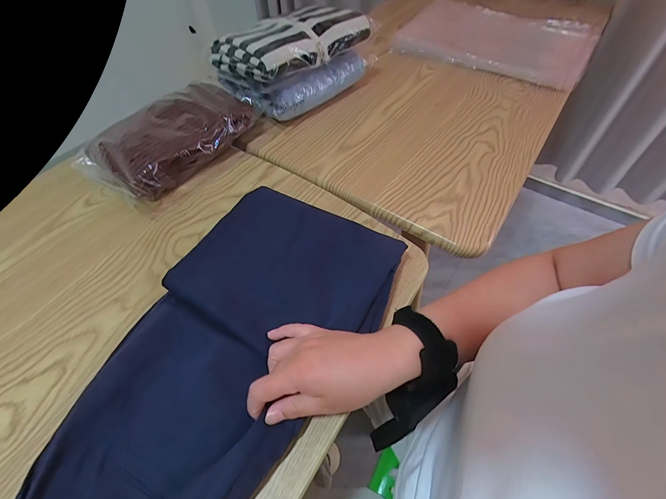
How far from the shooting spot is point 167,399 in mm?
292

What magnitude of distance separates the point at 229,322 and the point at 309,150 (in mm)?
327

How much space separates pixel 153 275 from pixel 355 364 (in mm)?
282

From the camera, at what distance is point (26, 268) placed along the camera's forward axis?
401mm

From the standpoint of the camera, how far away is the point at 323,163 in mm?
520

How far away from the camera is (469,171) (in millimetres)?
504

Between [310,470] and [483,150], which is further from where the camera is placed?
[483,150]

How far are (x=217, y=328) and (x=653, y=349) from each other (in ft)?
1.082

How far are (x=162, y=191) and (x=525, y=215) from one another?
1.473 m

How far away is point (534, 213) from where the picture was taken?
56.95 inches

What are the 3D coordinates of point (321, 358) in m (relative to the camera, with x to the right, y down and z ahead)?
(-0.010, 0.091, 0.265)

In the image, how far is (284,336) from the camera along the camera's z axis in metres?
0.327

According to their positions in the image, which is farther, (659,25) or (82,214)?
(659,25)

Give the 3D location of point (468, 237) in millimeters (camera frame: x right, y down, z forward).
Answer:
(179, -16, 420)

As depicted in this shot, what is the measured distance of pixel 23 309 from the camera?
36.7 centimetres

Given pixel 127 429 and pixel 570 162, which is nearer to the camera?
pixel 127 429

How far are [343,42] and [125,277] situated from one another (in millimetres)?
517

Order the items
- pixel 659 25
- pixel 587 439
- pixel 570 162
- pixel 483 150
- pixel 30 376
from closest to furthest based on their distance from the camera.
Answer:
1. pixel 587 439
2. pixel 30 376
3. pixel 483 150
4. pixel 659 25
5. pixel 570 162

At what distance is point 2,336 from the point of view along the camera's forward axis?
347mm

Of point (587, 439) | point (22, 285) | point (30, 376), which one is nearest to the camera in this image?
point (587, 439)

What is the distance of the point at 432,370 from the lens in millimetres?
272

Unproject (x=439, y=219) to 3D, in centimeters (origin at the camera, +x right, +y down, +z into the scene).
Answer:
(14.8, -4.1, 43.9)

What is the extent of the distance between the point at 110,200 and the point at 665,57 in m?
1.559
